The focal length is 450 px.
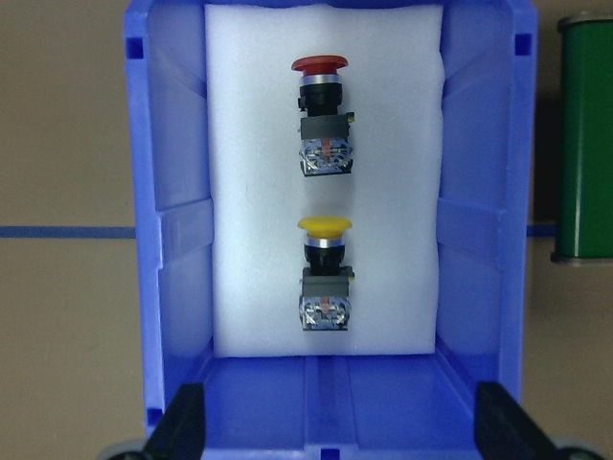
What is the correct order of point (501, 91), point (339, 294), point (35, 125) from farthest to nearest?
point (35, 125), point (339, 294), point (501, 91)

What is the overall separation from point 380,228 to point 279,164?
0.288ft

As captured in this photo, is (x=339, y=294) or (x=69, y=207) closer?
(x=339, y=294)

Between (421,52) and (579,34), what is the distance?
100mm

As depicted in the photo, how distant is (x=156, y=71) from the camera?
0.237 m

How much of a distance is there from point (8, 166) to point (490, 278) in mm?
372

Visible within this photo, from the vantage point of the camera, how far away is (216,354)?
34.3 centimetres

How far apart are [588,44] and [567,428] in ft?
1.037

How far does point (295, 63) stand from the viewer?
0.946 ft

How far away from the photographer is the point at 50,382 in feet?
1.277

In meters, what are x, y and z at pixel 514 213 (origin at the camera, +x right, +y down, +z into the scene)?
(0.102, -0.009, 0.228)

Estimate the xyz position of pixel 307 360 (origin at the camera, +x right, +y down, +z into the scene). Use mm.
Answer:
(-5, 100, 343)

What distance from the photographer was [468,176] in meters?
0.275

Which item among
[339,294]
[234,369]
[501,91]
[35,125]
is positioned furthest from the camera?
[35,125]

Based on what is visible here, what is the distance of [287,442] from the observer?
25.6 cm

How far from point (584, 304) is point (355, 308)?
0.198 meters

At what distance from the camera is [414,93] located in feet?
1.034

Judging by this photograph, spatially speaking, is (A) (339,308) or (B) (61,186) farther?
(B) (61,186)

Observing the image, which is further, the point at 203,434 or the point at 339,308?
the point at 339,308

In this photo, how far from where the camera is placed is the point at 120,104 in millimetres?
350

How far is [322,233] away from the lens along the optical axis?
12.14 inches

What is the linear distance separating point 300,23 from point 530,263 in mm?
260

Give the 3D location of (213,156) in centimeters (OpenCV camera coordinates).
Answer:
(-7.3, -5.3, 32.3)
